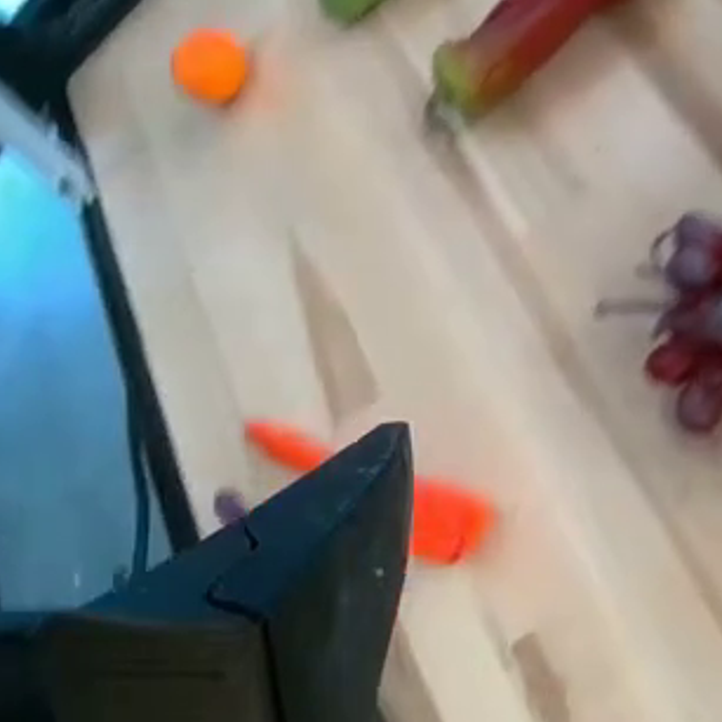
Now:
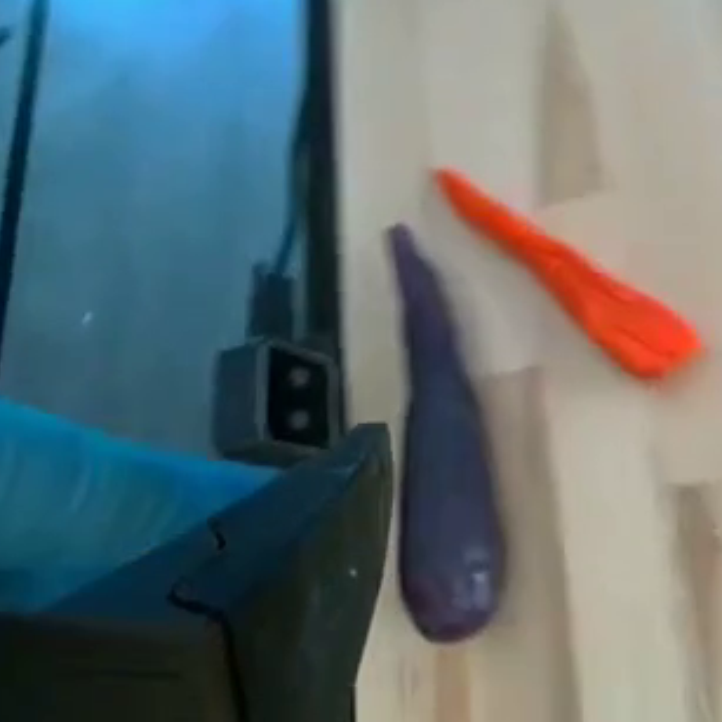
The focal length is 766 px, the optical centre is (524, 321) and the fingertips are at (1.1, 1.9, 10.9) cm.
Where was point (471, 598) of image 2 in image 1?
out of view
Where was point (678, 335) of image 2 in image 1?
[467, 508]
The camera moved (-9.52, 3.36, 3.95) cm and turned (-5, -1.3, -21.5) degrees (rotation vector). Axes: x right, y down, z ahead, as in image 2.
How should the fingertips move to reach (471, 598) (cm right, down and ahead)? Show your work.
Same point in image 1: out of view, so can't triangulate
Depth ≈ 26.2 cm
Right of the camera = (x − centre x) × depth ÷ focal length = (471 − 524) × 26.2 ÷ 766 = -1.8 cm
Down from the camera = (y − centre y) × depth ÷ focal length = (598 − 321) × 26.2 ÷ 766 = 9.5 cm
Offset = (right, down, depth) − fingertips = (-1.8, 9.5, 26.2) − (1.1, 1.9, 10.9) = (-2.9, 7.6, 15.3) cm
If I closed now, would that point be between the fingertips? no
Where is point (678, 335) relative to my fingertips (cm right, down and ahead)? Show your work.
Same point in image 1: (467, 508)
Lens distortion: small
Corrected for the turn = (467, 508) rotated by (5, 1.3, 21.5) degrees = (434, 410)
Disparity in x = 434 − 678 = -244 px
Pixels from centre = 434 − 524 = -90 px
Depth = (focal length × move right − pixels from centre × move ahead) ÷ disparity = (766 × (-9.52) − (-90) × 3.95) ÷ (-244) = (-7292.32 − (-355.5)) ÷ (-244) = -6936.82 ÷ (-244) = 28.4 cm
Right of the camera = (x − centre x) × depth ÷ focal length = (678 − 524) × 28.4 ÷ 766 = 5.7 cm
Down from the camera = (y − centre y) × depth ÷ focal length = (335 − 321) × 28.4 ÷ 766 = 0.5 cm
Offset = (right, down, depth) − fingertips = (5.7, 0.5, 28.4) − (1.1, 1.9, 10.9) = (4.6, -1.4, 17.5) cm
If I closed now, would that point be between the fingertips? no
